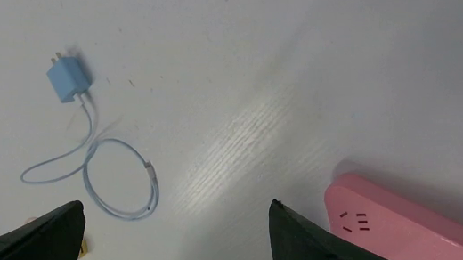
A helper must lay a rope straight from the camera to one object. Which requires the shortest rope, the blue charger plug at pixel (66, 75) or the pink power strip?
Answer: the pink power strip
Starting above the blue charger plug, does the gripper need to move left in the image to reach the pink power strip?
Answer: no
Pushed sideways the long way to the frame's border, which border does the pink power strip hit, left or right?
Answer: left
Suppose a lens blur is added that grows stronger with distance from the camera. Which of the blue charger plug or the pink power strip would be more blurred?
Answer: the blue charger plug
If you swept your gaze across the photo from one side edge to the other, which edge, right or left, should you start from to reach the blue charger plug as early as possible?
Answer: left
